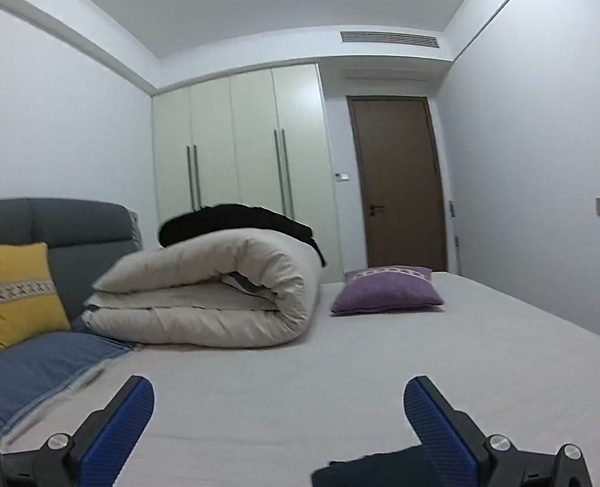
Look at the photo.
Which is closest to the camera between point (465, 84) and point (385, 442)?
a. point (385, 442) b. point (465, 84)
a.
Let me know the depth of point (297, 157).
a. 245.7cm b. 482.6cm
a.
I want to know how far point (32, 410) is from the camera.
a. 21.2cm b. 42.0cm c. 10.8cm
b.
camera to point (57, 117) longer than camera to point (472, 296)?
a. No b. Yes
b.
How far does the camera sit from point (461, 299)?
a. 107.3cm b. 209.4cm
a.
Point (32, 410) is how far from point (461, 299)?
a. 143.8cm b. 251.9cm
a.
